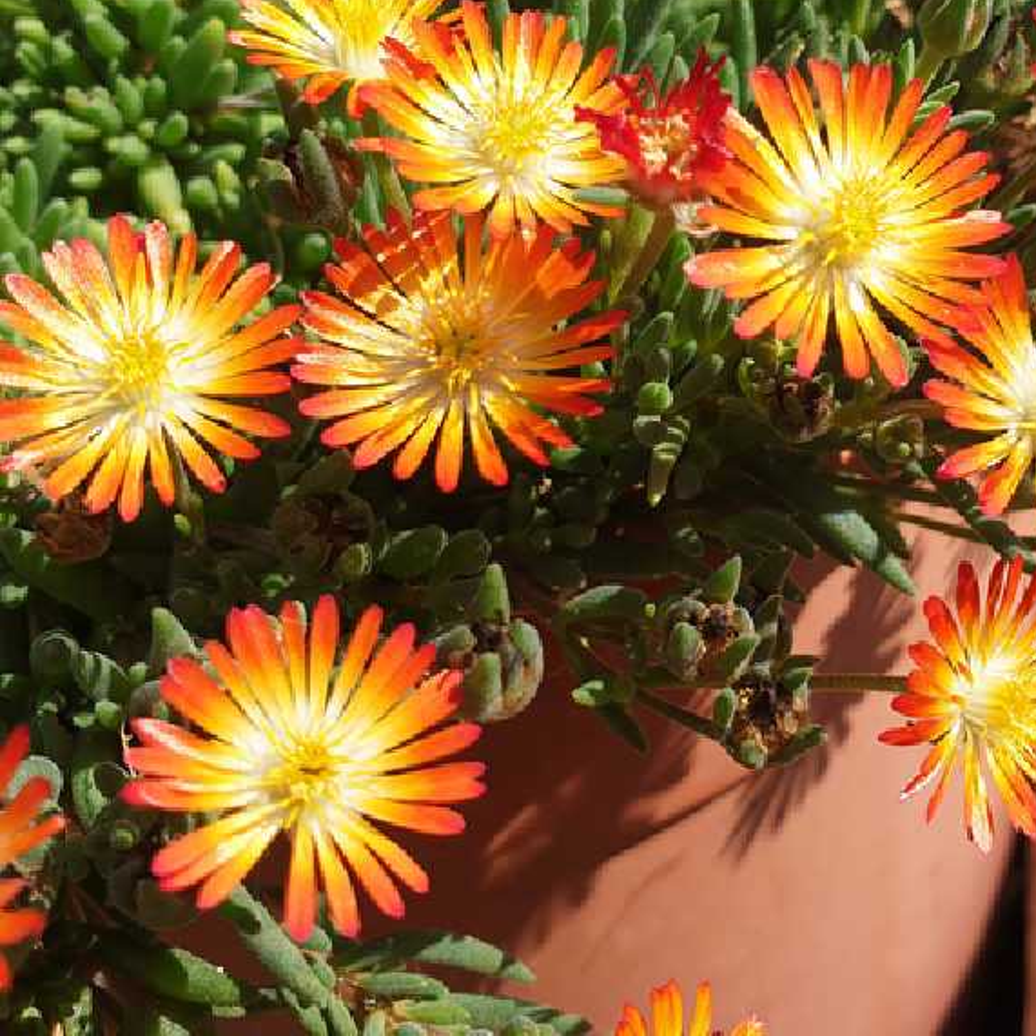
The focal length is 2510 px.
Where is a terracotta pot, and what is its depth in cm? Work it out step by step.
Location: (724, 855)
Edge pixels: (195, 928), (1007, 840)
Span in pixels = √((1007 − 195)² + (928 − 840)²) = 817 px
True span ≈ 11.8 cm
Distance from the camera = focal length × true span / span in pixels = 2510 × 11.8 / 817 = 36.3 cm
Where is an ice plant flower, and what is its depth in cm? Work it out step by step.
Location: (303, 759)
Edge pixels: (122, 795), (478, 726)
Span in pixels = √((478 − 122)² + (795 − 726)²) = 363 px
True span ≈ 4.0 cm
Distance from the camera = focal length × true span / span in pixels = 2510 × 4.0 / 363 = 27.7 cm
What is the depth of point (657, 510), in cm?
33.9
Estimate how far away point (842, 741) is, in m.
0.37
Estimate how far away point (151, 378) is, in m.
0.30
